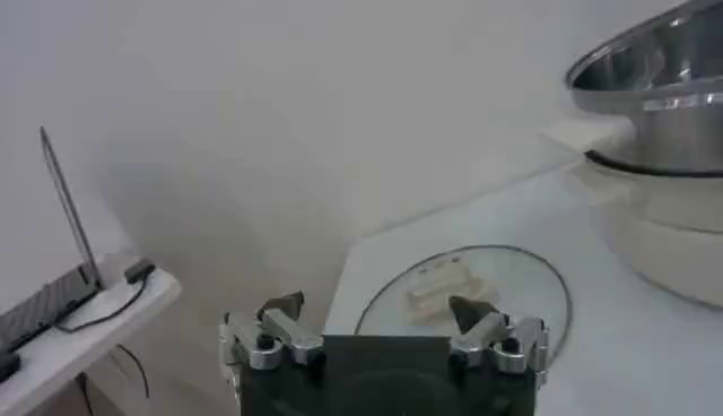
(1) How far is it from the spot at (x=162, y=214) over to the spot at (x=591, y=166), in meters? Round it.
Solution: Around 0.88 meters.
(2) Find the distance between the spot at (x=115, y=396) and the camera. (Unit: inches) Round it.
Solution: The spot at (x=115, y=396) sits about 47 inches away.
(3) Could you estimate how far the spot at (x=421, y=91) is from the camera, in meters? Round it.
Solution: 0.67 meters from the camera.
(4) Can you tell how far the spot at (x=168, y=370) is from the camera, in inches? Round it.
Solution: Maybe 46 inches.
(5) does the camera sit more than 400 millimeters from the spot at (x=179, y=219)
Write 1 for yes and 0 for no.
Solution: 1
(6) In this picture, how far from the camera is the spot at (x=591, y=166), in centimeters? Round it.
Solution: Around 37 centimeters.
